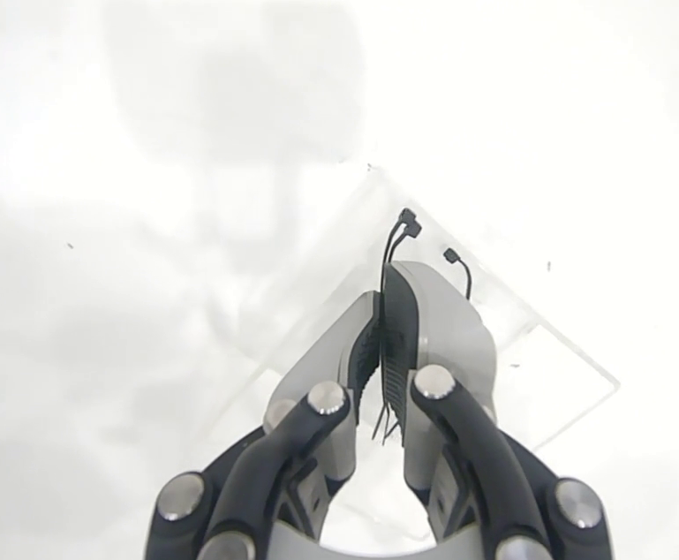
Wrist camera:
From the lens, the spot at (343,126) is about 5 inches away.
The spot at (546,46) appears at a camera distance of 4 inches.
A straight line from the spot at (190,530) to the spot at (546,46) would be 6 inches long.
Of the spot at (157,238) and the spot at (190,530), the one with the larger depth is the spot at (157,238).
The spot at (421,71) has a depth from the camera of 5 inches.
From where the picture was taken, the spot at (471,345) is about 3 inches away.
From the lens, the spot at (436,501) is about 3 inches away.
